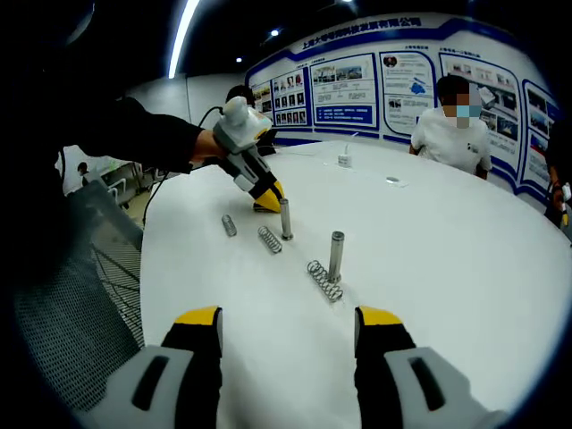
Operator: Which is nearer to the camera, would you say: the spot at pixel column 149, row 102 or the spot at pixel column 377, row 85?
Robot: the spot at pixel column 377, row 85
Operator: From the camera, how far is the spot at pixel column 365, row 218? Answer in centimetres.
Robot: roughly 29.6 cm
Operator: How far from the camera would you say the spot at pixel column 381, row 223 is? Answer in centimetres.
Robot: roughly 27.7 cm
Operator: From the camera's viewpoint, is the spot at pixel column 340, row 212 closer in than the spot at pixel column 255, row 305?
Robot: no
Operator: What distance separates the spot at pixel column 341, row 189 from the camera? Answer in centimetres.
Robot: roughly 40.6 cm
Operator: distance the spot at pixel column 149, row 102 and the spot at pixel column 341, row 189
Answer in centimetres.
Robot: roughly 470.8 cm
